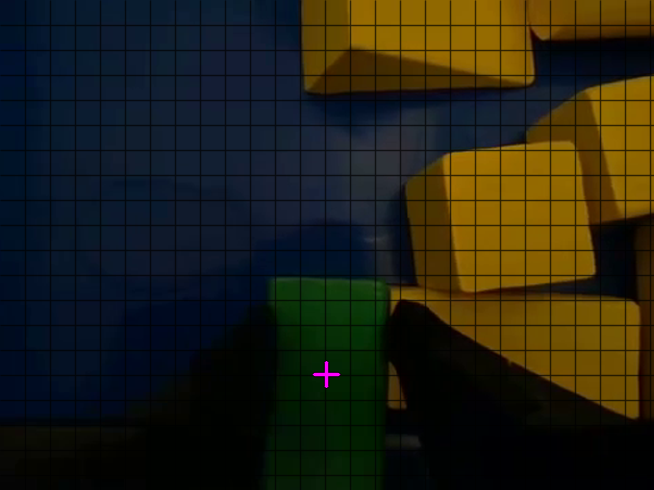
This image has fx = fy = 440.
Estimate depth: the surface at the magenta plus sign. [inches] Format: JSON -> {"answer_in": 3.7}
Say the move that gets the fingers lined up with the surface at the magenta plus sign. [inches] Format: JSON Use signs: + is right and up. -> {"right_in": -0.2, "up_in": -0.1}
